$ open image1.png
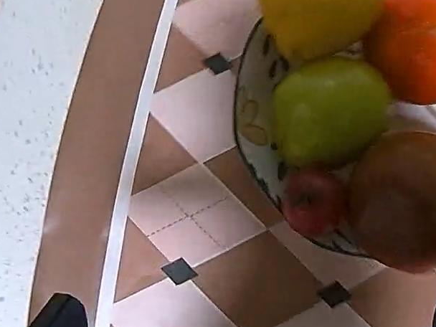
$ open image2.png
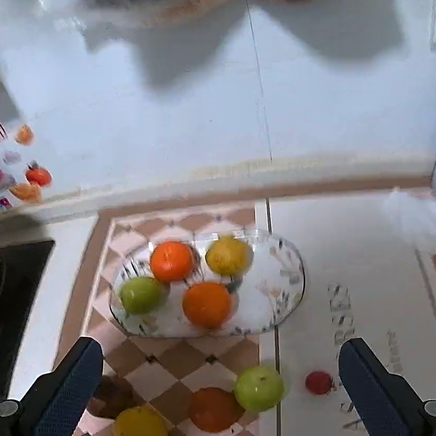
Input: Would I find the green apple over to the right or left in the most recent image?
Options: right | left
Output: left
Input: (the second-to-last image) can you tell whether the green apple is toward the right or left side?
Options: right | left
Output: right
